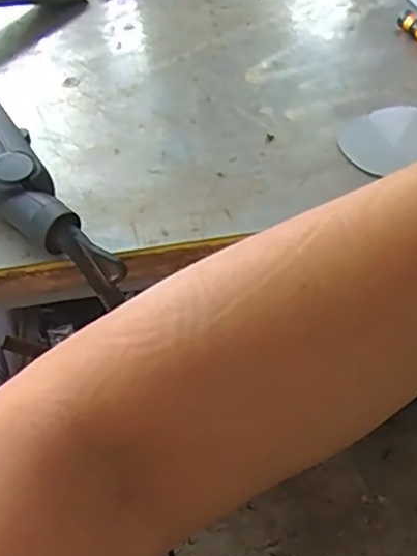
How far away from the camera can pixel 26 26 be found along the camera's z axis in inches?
17.02

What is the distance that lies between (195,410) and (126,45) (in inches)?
11.65

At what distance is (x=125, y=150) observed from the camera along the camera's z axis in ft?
1.114

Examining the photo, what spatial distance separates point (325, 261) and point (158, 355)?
2.44 inches

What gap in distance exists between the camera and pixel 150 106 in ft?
1.202

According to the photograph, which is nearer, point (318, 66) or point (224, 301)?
point (224, 301)

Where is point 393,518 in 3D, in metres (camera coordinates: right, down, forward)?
(0.295, 0.384, 0.942)

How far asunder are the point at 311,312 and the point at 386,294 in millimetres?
25

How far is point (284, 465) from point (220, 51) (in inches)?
11.07

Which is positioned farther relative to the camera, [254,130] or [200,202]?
[254,130]

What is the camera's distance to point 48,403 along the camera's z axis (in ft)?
0.594

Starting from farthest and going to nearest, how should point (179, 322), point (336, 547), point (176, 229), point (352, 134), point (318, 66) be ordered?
point (336, 547) > point (318, 66) > point (352, 134) > point (176, 229) > point (179, 322)

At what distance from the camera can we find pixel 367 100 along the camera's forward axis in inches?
14.43

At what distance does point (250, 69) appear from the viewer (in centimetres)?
38.6

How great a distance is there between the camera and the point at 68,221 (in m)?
0.275

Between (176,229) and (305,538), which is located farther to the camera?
(305,538)

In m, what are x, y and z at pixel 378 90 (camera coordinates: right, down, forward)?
(0.098, -0.107, 0.372)

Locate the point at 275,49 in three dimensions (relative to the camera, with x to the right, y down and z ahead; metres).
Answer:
(0.041, -0.141, 0.401)

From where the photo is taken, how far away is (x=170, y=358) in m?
0.184

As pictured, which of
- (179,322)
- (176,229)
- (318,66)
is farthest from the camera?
(318,66)

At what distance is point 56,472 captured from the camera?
172 mm

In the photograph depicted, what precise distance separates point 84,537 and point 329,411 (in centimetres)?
9.1

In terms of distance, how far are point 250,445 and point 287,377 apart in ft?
0.088
